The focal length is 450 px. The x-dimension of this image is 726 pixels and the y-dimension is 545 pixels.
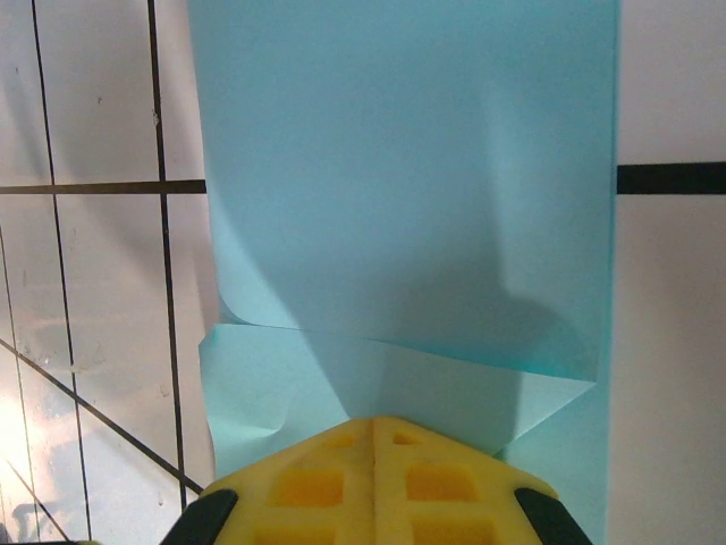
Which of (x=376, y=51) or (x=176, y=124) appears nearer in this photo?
(x=376, y=51)

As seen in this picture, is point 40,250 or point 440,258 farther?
point 40,250

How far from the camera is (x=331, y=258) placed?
0.320 feet

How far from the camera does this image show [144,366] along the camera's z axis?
164mm

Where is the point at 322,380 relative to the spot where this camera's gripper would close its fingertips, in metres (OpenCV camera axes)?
(-0.011, -0.010, 0.010)

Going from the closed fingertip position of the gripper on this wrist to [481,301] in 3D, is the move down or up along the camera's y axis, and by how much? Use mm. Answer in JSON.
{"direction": "up", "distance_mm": 30}

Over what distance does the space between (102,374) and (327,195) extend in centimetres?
15.4

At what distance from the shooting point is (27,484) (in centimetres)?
30.5

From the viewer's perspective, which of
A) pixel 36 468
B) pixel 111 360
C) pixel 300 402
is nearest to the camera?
pixel 300 402

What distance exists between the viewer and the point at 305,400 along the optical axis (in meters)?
0.11

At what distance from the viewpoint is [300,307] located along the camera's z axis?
10.6 cm

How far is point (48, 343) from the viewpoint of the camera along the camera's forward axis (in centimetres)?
23.5

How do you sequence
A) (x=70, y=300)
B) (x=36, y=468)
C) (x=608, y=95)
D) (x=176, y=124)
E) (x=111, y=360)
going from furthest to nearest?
(x=36, y=468) > (x=70, y=300) > (x=111, y=360) > (x=176, y=124) > (x=608, y=95)

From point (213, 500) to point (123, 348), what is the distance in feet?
0.44

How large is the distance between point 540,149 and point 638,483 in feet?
0.17

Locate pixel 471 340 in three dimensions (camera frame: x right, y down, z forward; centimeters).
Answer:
(1.9, 1.1, 7.9)

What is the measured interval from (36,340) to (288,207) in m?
0.23

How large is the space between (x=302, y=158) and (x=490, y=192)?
4.5 cm

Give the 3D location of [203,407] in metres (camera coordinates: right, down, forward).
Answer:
(-0.050, 0.041, 0.141)

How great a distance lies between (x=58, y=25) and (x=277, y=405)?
0.17m

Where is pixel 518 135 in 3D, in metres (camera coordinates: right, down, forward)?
(0.024, -0.022, 0.069)

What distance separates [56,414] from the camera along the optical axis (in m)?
0.24

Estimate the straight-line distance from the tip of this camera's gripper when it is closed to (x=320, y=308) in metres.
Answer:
0.03

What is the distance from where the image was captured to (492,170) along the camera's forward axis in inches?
2.86

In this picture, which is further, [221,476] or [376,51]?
[221,476]

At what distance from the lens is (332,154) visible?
0.09 m

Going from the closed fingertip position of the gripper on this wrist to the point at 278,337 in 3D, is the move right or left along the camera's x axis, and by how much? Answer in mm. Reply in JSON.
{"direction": "left", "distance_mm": 23}
